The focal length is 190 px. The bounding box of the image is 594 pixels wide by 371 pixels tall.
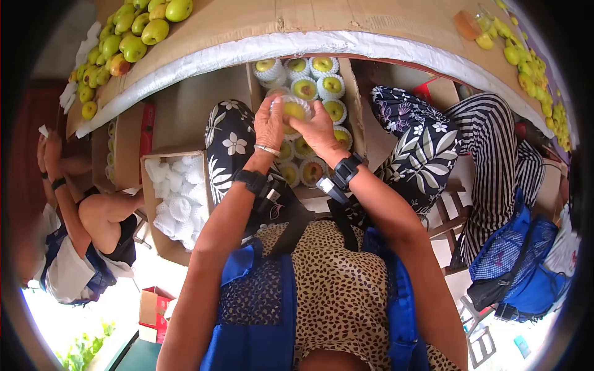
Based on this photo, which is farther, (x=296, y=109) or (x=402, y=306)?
(x=296, y=109)

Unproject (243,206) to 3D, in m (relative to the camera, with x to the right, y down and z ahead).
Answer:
(-0.083, 0.024, 0.300)

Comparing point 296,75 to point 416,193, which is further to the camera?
point 296,75

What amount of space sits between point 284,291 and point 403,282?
130 millimetres

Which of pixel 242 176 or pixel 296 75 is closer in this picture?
pixel 242 176

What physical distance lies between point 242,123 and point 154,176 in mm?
382

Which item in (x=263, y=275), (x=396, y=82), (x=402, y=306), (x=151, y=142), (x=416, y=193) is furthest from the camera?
(x=151, y=142)

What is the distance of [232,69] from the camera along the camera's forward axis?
674mm

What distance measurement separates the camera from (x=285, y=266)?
8.29 inches

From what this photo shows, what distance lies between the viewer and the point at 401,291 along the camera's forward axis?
15.6cm

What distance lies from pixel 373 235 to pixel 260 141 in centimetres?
27.0

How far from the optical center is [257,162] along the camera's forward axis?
313 mm

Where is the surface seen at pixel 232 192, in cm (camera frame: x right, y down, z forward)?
(-9.9, 0.1, 28.7)

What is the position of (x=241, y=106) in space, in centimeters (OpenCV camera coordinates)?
(-12.3, -19.8, 39.5)

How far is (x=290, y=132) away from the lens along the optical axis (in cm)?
36.0

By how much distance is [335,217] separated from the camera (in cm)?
36.8

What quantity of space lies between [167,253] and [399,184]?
2.572ft

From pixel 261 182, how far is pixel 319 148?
0.389ft

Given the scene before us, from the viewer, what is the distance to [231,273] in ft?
0.707

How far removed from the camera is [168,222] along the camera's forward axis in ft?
1.790

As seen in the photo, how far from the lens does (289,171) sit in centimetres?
54.2

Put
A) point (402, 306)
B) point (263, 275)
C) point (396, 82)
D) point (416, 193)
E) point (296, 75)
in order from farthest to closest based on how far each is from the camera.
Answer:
point (396, 82), point (296, 75), point (416, 193), point (263, 275), point (402, 306)

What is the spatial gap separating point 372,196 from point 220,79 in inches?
29.98
